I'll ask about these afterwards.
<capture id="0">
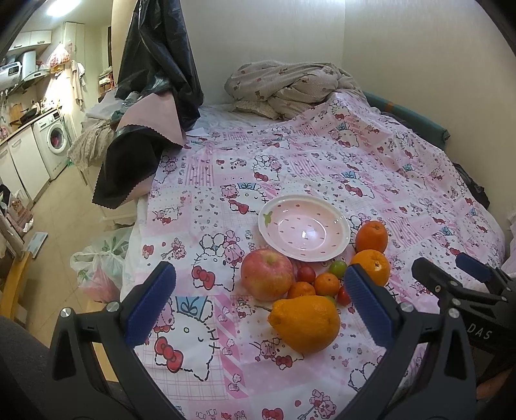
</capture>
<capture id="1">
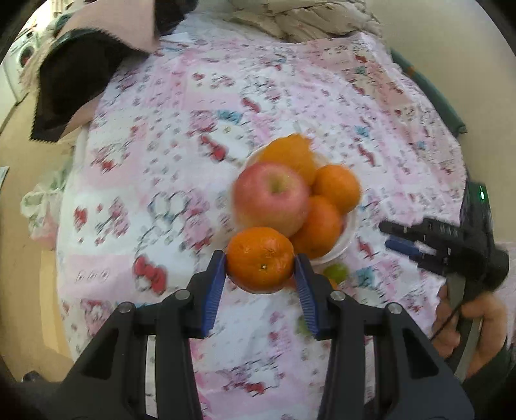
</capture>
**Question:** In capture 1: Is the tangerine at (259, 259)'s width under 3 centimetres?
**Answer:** No.

